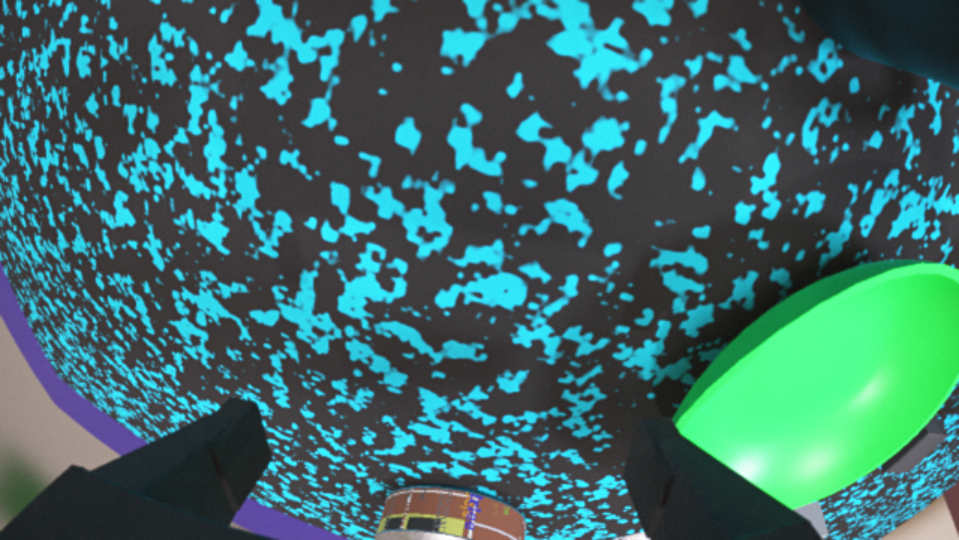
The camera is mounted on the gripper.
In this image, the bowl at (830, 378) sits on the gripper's right.
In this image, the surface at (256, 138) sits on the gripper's left.
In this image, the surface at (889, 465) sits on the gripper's right.
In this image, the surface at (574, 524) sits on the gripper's right.
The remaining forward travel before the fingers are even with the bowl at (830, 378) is 3 centimetres.
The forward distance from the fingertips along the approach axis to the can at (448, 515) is 6 centimetres.
